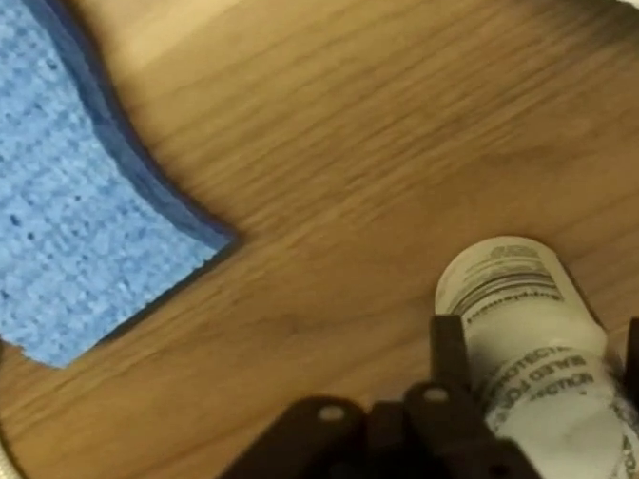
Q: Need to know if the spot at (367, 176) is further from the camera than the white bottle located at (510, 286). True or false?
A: True
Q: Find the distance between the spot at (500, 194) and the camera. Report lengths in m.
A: 0.214
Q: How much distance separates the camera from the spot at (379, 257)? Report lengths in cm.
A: 22.4
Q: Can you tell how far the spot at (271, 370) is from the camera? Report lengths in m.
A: 0.241
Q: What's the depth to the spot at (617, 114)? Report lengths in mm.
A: 202
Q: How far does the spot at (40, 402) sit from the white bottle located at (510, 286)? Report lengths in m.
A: 0.166
